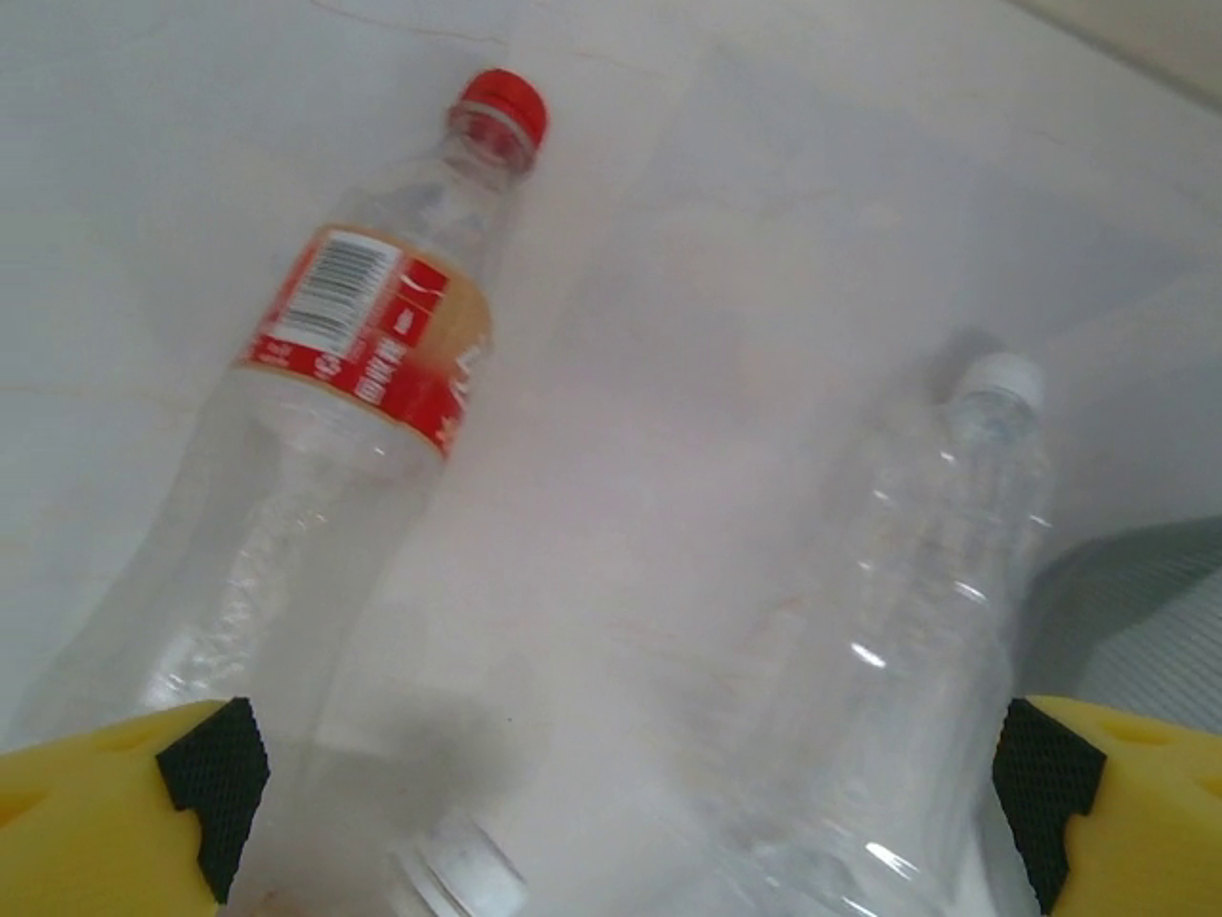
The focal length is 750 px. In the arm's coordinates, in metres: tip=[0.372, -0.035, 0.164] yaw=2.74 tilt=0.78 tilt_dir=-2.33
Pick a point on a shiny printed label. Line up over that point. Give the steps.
Shiny printed label: pixel (373, 335)
Going straight down, the gripper lands at: (469, 699)
Gap right in the picture ≈ -0.034 m
Gap up in the picture ≈ 0.089 m
Picture right, in the arm's axes = (cos(yaw), sin(yaw)) = (cos(2.74), sin(2.74)) = (-0.920, 0.391)
Picture up, in the arm's axes = (-sin(yaw), cos(yaw)) = (-0.391, -0.920)
Move = gap right × picture right + gap up × picture up = -0.034 × (-0.920, 0.391) + 0.089 × (-0.391, -0.920) = (-0.004, -0.095) m
New position = tip + move = (0.372, -0.035) + (-0.004, -0.095) = (0.368, -0.130) m
Distance to move = √((-0.004)² + (-0.095)²) = 0.095 m
Lined up before the move (within 0.02 m)? 0.095 ≥ 0.02, so no
